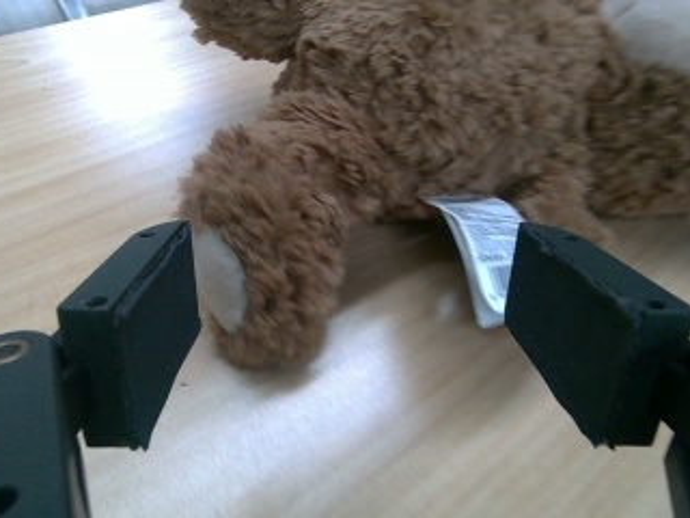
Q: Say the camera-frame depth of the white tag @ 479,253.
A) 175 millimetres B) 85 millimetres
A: A)
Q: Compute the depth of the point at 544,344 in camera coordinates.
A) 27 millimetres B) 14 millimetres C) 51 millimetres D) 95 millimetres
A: D)
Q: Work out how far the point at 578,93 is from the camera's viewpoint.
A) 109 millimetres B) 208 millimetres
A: B)
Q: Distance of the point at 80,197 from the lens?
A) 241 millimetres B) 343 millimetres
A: A)
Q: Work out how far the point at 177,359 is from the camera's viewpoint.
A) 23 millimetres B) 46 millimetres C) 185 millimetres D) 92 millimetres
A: D)
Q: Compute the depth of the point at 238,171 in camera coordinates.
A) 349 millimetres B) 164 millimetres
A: B)
